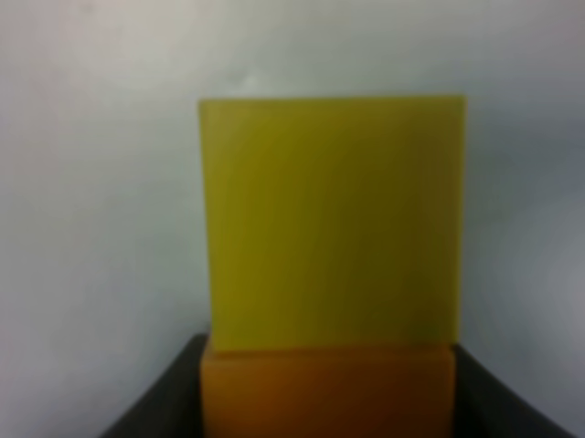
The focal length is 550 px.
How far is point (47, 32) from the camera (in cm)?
11.1
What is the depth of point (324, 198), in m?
0.095
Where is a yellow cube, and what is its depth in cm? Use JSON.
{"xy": [334, 219], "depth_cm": 9.6}
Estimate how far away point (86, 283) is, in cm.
12.2
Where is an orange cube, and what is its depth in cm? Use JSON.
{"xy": [328, 388], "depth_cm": 9.6}
